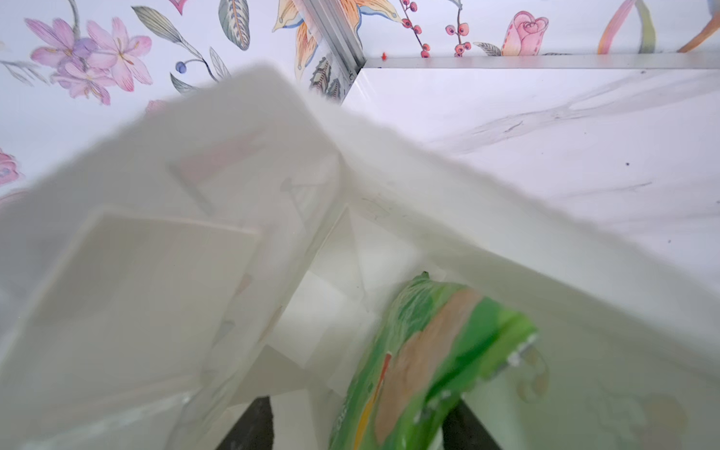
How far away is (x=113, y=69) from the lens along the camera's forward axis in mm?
336

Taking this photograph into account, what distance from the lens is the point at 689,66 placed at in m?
0.331

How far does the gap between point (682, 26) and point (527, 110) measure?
0.154 meters

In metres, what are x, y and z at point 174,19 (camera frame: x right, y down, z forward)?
(-0.211, -0.219, 0.368)

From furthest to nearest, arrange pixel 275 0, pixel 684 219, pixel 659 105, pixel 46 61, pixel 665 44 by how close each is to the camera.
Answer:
pixel 275 0 > pixel 665 44 > pixel 659 105 > pixel 46 61 > pixel 684 219

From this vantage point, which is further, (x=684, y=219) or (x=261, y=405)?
(x=684, y=219)

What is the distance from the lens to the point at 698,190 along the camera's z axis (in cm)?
27.6

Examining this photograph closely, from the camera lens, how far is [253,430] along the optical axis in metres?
0.078

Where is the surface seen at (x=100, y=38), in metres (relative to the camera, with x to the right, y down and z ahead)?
(-0.260, -0.174, 0.322)

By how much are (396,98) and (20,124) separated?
0.421 m

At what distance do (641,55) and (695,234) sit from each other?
0.687ft

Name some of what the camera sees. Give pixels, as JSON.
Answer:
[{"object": "green chips bag", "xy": [415, 372]}]

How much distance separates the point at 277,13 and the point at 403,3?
0.179m

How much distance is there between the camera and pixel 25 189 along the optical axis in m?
0.305

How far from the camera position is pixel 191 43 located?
1.275 feet

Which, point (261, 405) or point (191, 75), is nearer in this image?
point (261, 405)

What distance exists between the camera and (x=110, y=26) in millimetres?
326

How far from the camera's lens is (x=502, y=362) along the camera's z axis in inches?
3.42
